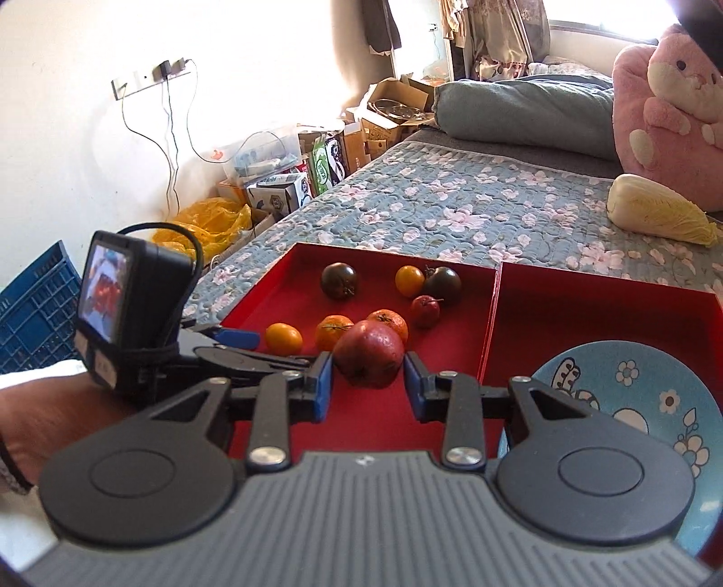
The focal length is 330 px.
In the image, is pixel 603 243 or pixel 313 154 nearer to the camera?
pixel 603 243

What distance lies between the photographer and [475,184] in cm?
53.8

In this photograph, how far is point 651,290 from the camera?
0.711 feet

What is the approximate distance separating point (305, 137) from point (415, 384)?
1.493 m

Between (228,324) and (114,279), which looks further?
(228,324)

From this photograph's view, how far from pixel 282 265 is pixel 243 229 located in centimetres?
80.5

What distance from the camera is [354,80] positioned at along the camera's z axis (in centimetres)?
184.9

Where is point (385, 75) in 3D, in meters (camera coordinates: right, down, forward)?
(0.134, -1.434, 2.072)

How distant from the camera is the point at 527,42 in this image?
1562mm

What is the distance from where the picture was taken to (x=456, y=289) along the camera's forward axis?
1.041ft

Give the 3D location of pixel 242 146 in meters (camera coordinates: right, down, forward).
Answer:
(-0.455, -0.483, 1.105)

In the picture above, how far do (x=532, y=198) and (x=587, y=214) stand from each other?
3.71 inches

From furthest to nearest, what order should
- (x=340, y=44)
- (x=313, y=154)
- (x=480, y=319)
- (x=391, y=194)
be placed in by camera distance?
(x=340, y=44) > (x=313, y=154) > (x=391, y=194) > (x=480, y=319)

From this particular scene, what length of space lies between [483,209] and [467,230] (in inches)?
2.48

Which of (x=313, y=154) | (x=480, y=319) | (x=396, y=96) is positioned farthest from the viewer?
(x=396, y=96)

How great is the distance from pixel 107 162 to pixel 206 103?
0.483 meters

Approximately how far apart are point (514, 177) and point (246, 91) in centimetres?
127.3

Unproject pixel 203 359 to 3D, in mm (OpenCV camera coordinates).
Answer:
(-86, 43, 157)

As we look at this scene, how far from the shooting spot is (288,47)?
1.377m

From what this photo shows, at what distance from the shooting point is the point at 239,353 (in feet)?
0.622

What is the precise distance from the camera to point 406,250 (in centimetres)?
41.5

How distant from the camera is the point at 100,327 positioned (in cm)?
12.6

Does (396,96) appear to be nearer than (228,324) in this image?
No
